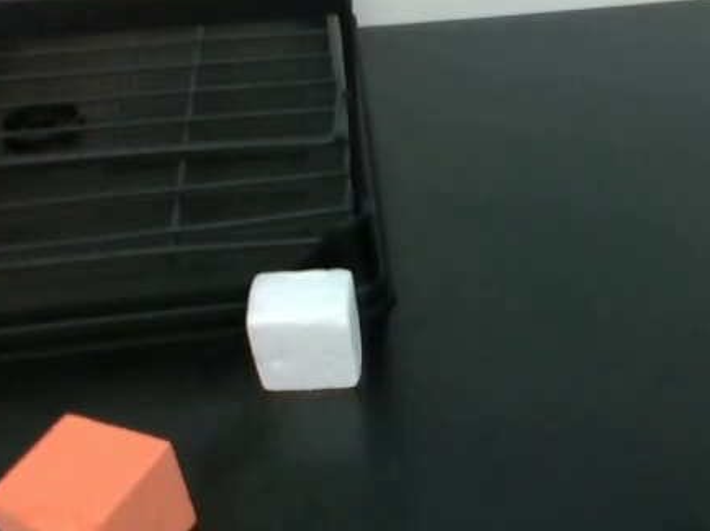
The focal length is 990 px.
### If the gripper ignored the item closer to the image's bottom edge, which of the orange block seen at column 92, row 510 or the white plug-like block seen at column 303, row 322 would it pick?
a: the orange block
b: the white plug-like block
b

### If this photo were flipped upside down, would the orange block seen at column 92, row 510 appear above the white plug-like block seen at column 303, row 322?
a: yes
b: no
a

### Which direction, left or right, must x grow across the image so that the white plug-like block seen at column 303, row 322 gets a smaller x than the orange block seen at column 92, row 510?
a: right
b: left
b

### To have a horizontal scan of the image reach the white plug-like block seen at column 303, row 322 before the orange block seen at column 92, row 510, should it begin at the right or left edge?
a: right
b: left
a

